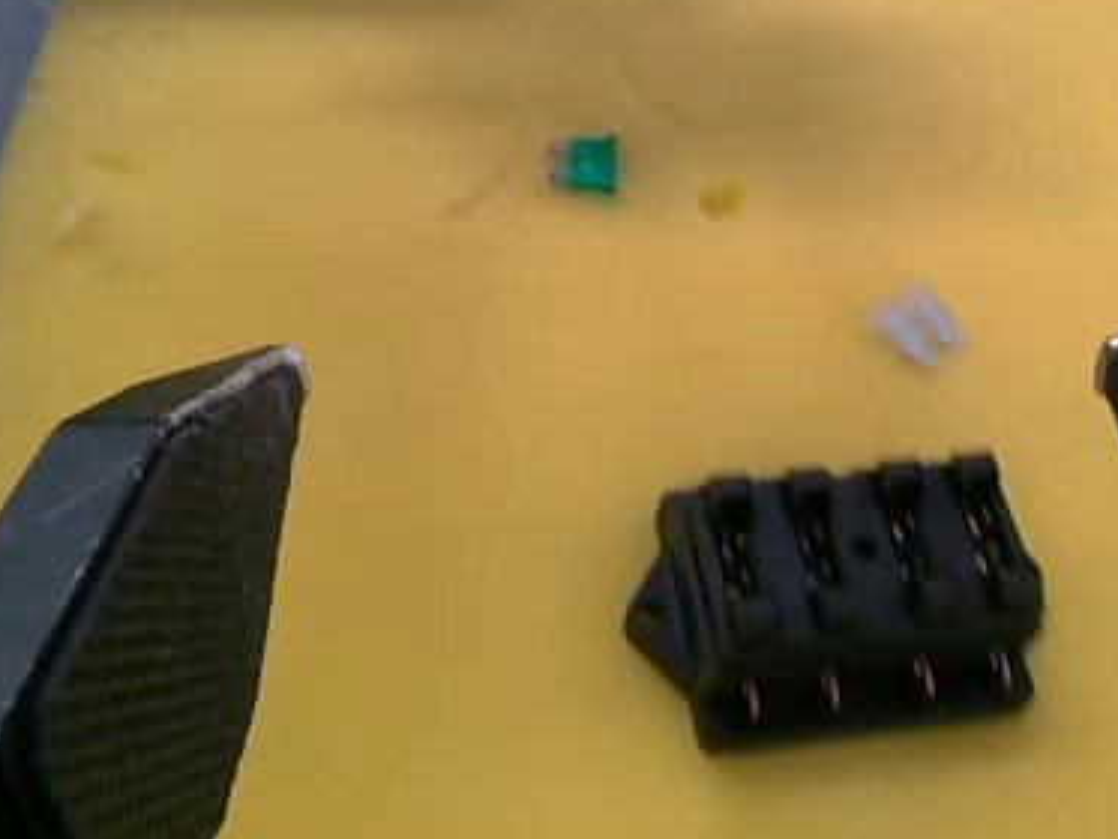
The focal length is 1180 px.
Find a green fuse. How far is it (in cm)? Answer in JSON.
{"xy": [579, 160], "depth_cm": 30.5}
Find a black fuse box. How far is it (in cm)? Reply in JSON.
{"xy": [813, 600], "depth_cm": 20.9}
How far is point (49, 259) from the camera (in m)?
0.279
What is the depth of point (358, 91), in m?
0.322
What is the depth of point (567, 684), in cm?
22.3
